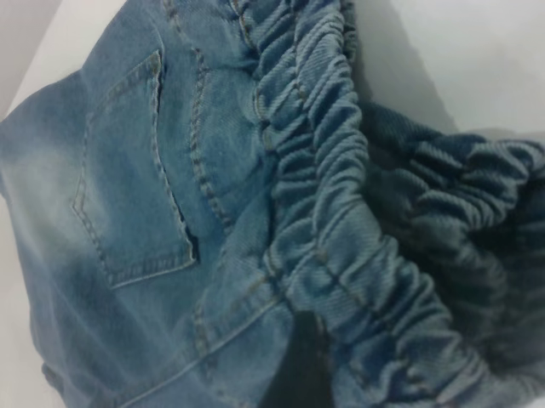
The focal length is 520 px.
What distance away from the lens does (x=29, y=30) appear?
0.514 m

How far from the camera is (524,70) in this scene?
156 mm

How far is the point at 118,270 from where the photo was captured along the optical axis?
326 mm

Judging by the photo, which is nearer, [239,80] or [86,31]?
[239,80]

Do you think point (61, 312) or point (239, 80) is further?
point (61, 312)

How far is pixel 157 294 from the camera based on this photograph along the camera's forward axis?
11.25 inches

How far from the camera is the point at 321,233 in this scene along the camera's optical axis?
14.8 cm

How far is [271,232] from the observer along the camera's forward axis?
0.169 m

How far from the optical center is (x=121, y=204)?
12.47 inches

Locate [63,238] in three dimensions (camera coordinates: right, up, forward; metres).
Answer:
(-0.147, -0.021, 0.374)

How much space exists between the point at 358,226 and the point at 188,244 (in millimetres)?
138

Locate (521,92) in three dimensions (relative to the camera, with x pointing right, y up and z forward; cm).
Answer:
(7.6, 3.5, 15.7)

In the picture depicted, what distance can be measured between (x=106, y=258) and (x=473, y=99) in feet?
0.822

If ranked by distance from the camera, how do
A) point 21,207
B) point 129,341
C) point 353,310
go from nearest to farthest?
point 353,310
point 129,341
point 21,207

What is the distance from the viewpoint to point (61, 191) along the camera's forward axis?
0.376 metres

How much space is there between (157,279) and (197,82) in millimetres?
111

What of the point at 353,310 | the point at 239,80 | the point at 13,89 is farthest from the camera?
the point at 13,89

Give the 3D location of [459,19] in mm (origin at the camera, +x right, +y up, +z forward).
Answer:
(62, 62, 170)

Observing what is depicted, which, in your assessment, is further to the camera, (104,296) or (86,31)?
(86,31)

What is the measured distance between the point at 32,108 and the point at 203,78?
206 mm

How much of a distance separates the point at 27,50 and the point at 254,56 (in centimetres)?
41.5

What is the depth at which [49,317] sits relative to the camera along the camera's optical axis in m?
0.400

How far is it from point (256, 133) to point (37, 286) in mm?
297
